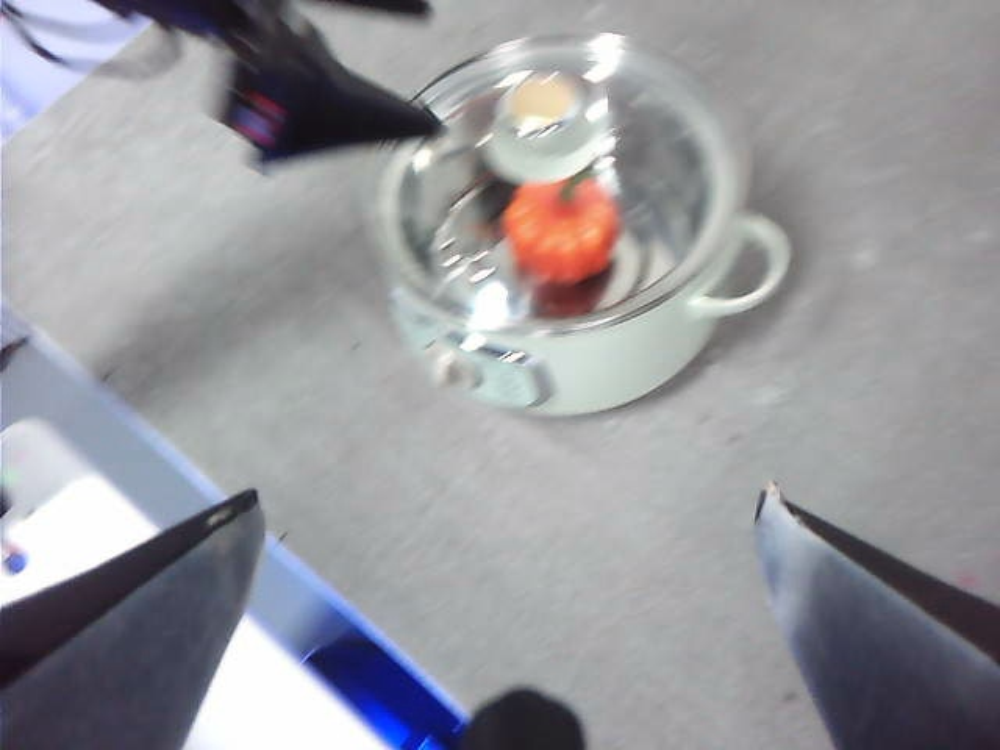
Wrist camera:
### Does this frame include the orange pumpkin?
Yes

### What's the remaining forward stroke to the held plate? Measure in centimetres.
Can't see any held plate

